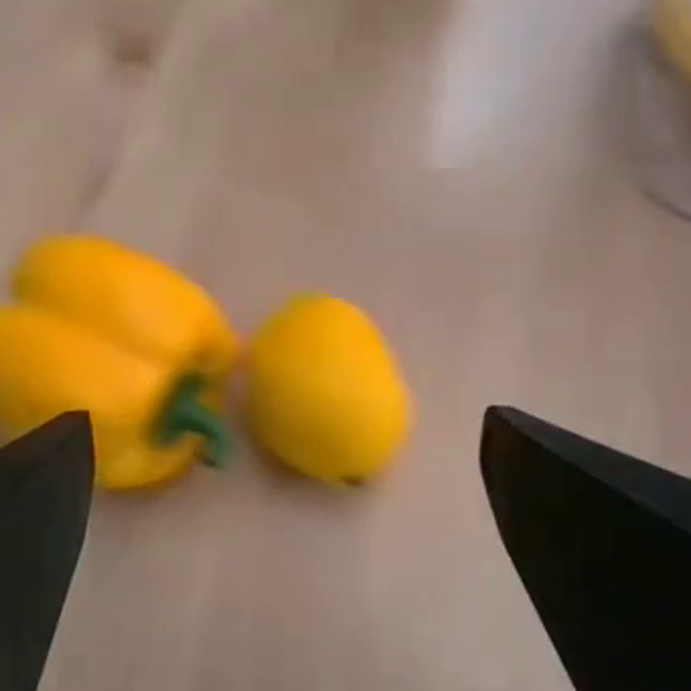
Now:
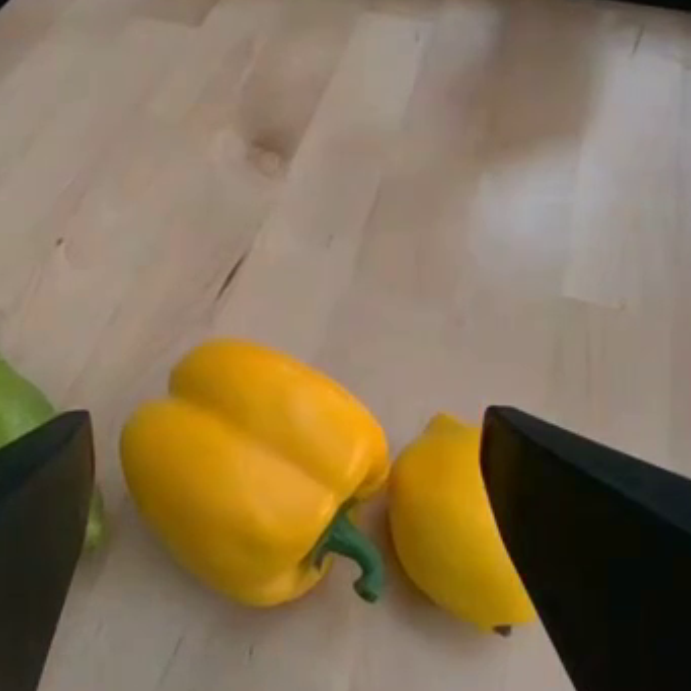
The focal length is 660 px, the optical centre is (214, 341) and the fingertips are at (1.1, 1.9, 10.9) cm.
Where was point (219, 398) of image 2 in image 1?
[56, 295]
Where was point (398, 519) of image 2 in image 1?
[256, 394]
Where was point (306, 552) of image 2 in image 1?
[144, 429]
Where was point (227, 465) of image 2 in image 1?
[63, 356]
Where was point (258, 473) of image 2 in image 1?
[92, 361]
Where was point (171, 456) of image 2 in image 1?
[10, 355]
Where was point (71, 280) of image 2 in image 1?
out of view
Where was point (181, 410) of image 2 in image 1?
[20, 311]
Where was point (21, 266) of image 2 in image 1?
out of view
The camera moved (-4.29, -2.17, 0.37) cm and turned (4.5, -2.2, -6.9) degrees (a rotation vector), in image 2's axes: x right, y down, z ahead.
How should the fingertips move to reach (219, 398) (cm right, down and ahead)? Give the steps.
Match in image 1: (56, 295)
Lens distortion: small
Without the rotation = (56, 295) rotated by (-4.5, 2.2, 6.9) degrees = (86, 330)
Disparity in x = 86 - 219 = -133 px
Pixels from centre = 86 - 214 = -128 px
Depth = (focal length * move right - pixels from centre * move ahead) / disparity = (660 * (-4.29) - (-128) * 0.37) / (-133) = (-2831.4 - (-47.36)) / (-133) = -2784.04 / (-133) = 20.9 cm
Right of the camera = (x - centre x) * depth / focal length = (219 - 214) * 20.9 / 660 = 0.2 cm
Down from the camera = (y - centre y) * depth / focal length = (398 - 341) * 20.9 / 660 = 1.8 cm
Offset = (right, down, depth) - fingertips = (0.2, 1.8, 20.9) - (1.1, 1.9, 10.9) = (-0.9, -0.1, 10.0) cm
Between the fingers? no
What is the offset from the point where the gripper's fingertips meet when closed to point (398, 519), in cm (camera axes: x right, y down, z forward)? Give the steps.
Match in image 1: (256, 394)
Lens distortion: small
Without the rotation = (256, 394) rotated by (-4.5, 2.2, 6.9) degrees = (272, 453)
Disparity in x = 272 - 398 = -126 px
Pixels from centre = 272 - 214 = 58 px
Depth = (focal length * move right - pixels from centre * move ahead) / disparity = (660 * (-4.29) - 58 * 0.37) / (-126) = (-2831.4 - 21.46) / (-126) = -2852.86 / (-126) = 22.6 cm
Right of the camera = (x - centre x) * depth / focal length = (398 - 214) * 22.6 / 660 = 6.3 cm
Down from the camera = (y - centre y) * depth / focal length = (519 - 341) * 22.6 / 660 = 6.1 cm
Offset = (right, down, depth) - fingertips = (6.3, 6.1, 22.6) - (1.1, 1.9, 10.9) = (5.2, 4.2, 11.7) cm
Between the fingers? no
